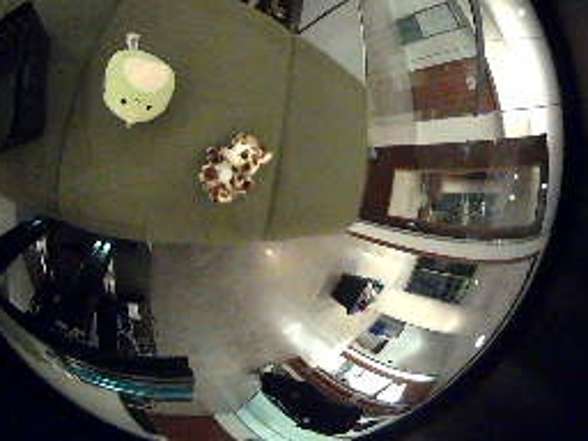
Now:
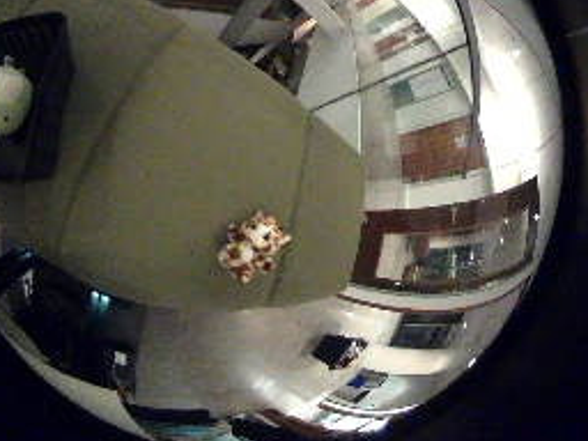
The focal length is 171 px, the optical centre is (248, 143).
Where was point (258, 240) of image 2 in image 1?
[235, 159]
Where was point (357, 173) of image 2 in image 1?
[356, 98]
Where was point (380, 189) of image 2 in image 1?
[389, 125]
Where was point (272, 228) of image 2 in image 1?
[250, 146]
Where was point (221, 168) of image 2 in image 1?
[194, 95]
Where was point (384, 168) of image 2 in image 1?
[393, 105]
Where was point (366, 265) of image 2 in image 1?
[377, 202]
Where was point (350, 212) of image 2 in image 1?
[351, 141]
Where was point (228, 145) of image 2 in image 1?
[199, 72]
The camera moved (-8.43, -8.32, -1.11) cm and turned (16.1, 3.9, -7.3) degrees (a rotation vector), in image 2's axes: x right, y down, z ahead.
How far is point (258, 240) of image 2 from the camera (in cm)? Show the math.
In image 1: (235, 159)
Lens distortion: too large to triangulate
Estimated depth: about 34.3 cm
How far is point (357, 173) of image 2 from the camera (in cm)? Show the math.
In image 1: (356, 98)
Lens distortion: too large to triangulate
Estimated depth: about 82.0 cm
